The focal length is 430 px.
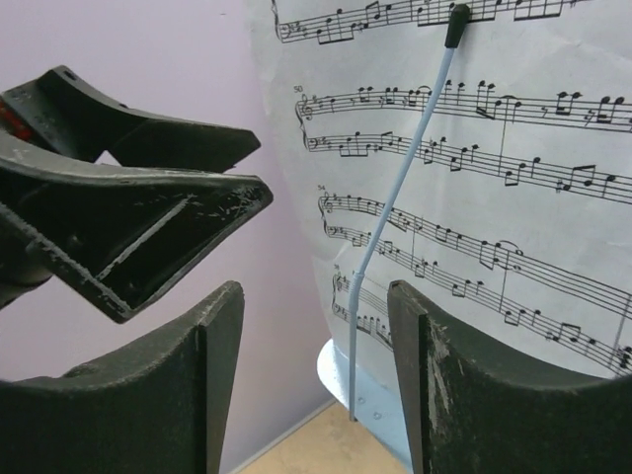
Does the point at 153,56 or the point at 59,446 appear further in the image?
the point at 153,56

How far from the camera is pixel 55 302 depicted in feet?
1.82

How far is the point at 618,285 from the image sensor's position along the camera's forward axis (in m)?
0.12

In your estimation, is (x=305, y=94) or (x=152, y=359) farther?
(x=305, y=94)

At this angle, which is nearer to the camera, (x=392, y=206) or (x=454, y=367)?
(x=454, y=367)

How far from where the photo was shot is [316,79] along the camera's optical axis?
19.0 cm

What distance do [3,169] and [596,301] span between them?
0.20m

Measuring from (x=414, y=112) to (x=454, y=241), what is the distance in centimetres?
5.5

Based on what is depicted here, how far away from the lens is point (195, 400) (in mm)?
91

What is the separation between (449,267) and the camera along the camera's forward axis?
17.5 cm

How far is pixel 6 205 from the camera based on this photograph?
15.5cm

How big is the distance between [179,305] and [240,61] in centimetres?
37.5

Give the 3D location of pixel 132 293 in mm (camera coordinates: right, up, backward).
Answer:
(-78, -24, -184)

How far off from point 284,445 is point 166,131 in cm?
67.5

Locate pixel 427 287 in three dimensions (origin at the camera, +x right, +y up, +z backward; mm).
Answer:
(49, -23, -190)

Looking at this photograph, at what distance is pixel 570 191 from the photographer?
0.414 ft

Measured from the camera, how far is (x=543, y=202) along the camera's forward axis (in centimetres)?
13.5
